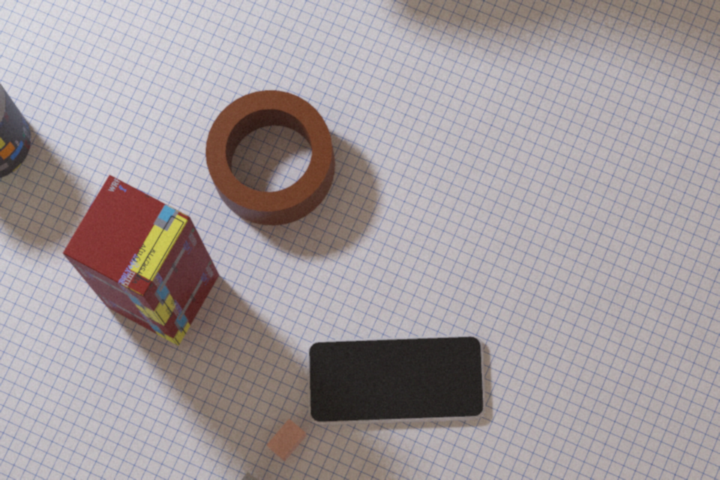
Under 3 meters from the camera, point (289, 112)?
Yes.

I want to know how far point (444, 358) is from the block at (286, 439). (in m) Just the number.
0.15

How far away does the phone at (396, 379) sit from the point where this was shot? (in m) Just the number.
1.61

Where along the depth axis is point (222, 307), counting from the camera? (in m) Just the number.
1.64

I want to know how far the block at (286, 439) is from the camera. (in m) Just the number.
1.59

